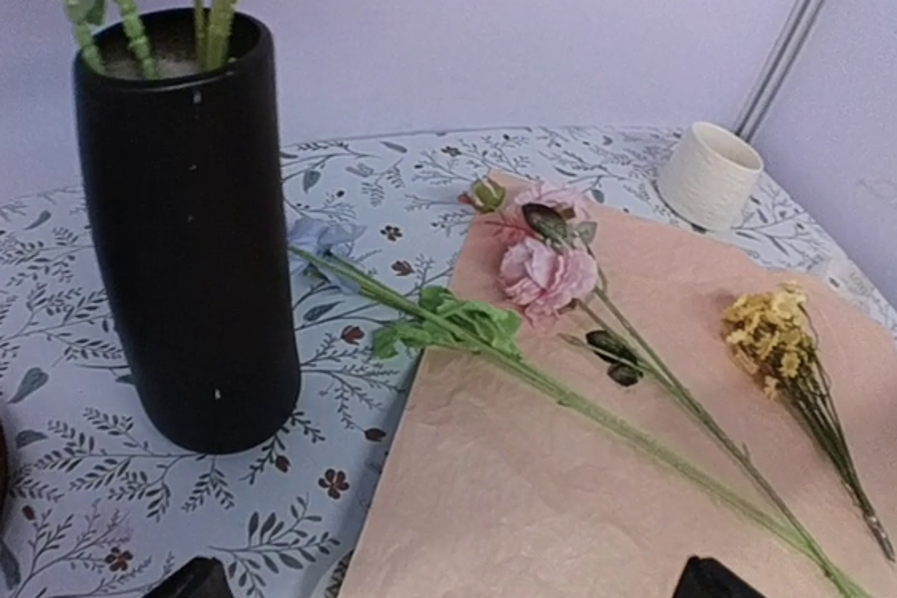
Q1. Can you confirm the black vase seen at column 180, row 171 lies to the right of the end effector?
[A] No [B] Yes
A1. A

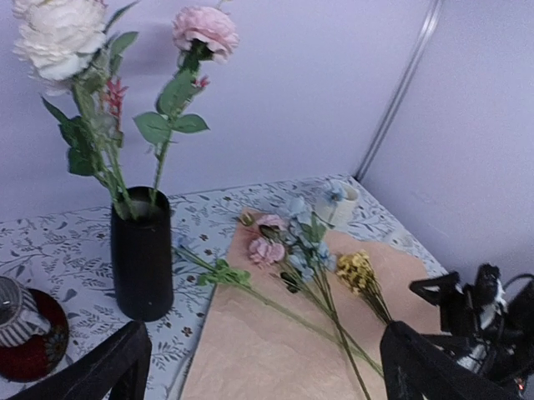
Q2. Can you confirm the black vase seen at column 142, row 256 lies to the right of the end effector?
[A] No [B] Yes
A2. A

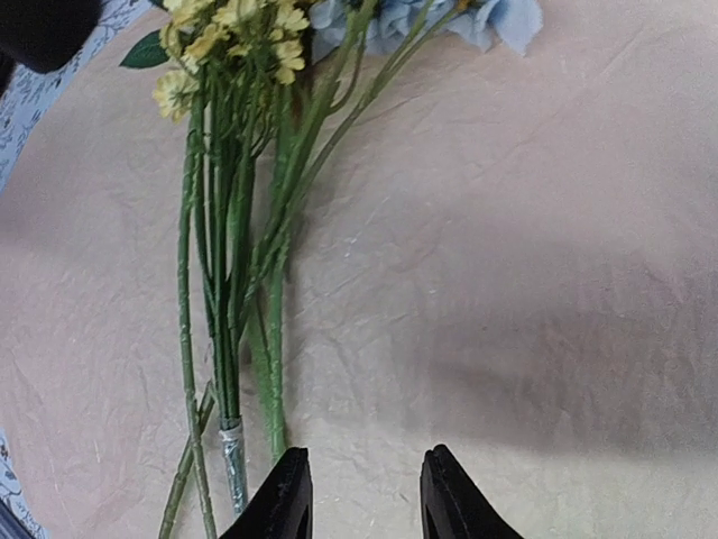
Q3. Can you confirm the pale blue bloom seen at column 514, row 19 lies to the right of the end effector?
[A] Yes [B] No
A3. A

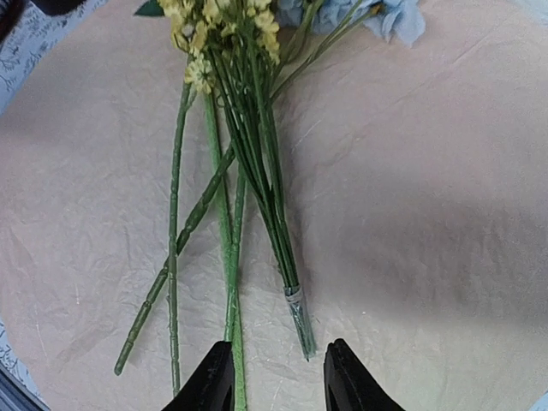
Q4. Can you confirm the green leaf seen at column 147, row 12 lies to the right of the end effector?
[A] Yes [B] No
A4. B

